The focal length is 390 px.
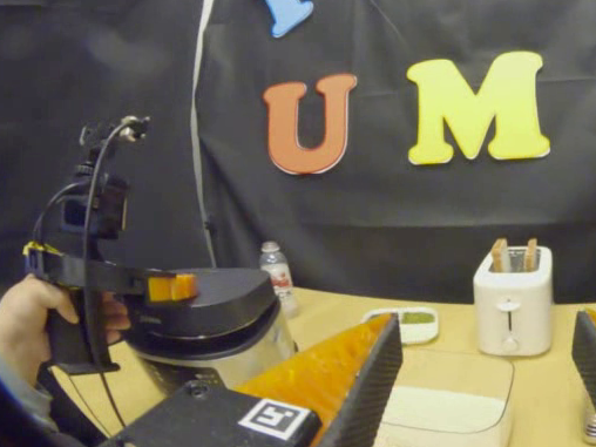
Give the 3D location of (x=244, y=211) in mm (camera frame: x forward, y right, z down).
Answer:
(1180, -170, -36)

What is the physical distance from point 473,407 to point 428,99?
0.783 metres

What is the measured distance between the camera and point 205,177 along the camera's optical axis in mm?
1231

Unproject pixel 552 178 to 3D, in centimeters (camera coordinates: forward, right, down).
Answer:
(70.9, 57.6, -10.9)

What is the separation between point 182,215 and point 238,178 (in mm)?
301

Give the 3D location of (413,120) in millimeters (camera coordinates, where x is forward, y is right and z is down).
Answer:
(877, 282, -295)

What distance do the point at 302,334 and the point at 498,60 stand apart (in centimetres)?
85.8

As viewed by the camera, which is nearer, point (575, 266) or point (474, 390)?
point (474, 390)

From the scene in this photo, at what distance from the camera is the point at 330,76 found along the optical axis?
0.969 meters

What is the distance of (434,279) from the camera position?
0.926 metres

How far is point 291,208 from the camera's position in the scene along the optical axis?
1095 mm

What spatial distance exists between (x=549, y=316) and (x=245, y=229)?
91.6 cm

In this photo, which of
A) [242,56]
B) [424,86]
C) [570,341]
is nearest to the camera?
[570,341]

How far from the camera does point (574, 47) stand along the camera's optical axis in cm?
61.0

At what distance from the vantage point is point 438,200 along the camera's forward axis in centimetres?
87.9

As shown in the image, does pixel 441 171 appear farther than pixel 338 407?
Yes

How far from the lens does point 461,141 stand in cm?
82.1

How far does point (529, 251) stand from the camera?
57.4 cm

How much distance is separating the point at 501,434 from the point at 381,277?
2.337 feet

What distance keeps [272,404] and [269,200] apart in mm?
1043

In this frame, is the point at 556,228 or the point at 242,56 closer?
the point at 556,228

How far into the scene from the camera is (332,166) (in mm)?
1011

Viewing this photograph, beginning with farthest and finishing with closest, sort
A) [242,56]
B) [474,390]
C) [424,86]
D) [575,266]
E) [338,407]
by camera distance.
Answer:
[242,56] > [424,86] > [575,266] > [474,390] > [338,407]
